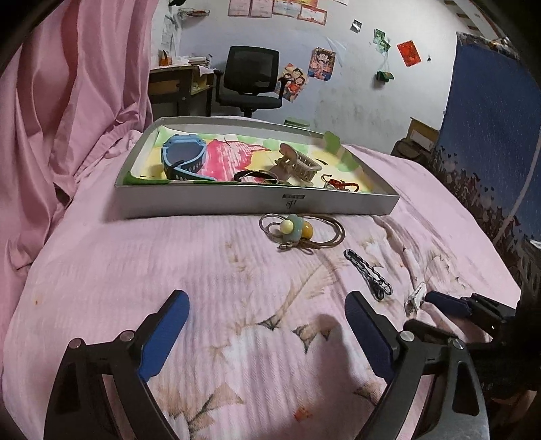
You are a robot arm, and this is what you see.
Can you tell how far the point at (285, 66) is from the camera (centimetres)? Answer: It's 152.8 centimetres away.
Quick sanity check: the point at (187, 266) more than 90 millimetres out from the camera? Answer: Yes
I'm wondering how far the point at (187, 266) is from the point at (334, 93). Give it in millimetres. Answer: Roughly 2355 millimetres.
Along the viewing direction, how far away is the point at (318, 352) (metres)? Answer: Depth: 0.093 metres.
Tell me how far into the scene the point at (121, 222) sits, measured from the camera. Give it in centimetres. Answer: 15.2 centimetres.
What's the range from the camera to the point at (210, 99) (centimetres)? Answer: 159.8 centimetres or so.
